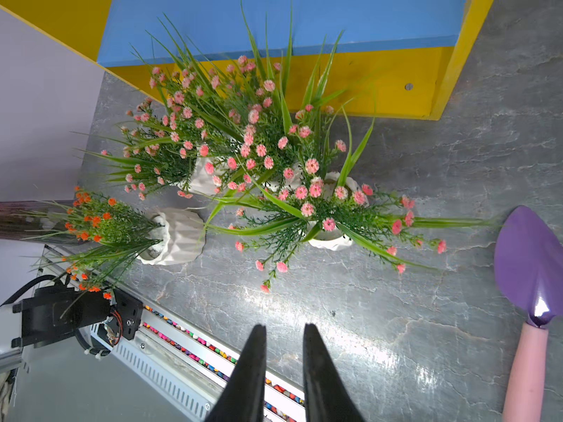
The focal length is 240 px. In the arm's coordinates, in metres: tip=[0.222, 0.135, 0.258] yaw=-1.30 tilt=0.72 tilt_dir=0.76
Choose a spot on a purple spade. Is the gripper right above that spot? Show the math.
Purple spade: at (532, 266)
Going straight down, the gripper lands at: (353, 273)
Offset right in the image ~ 0.175 m
Offset up in the image ~ 0.017 m
Image right, in the arm's axes = (cos(yaw), sin(yaw)) = (cos(-1.30), sin(-1.30)) = (0.267, -0.964)
Image up, in the arm's axes = (-sin(yaw), cos(yaw)) = (0.964, 0.267)
Move = offset right * image right + offset up * image up = 0.175 * (0.267, -0.964) + 0.017 * (0.964, 0.267) = (0.063, -0.164) m
Target = tip + move = (0.222, 0.135) + (0.063, -0.164) = (0.285, -0.029) m
Distance to move = sqrt(0.063**2 + (-0.164)**2) = 0.176 m
Lined up (within 0.02 m)? 0.176 >= 0.02, so no
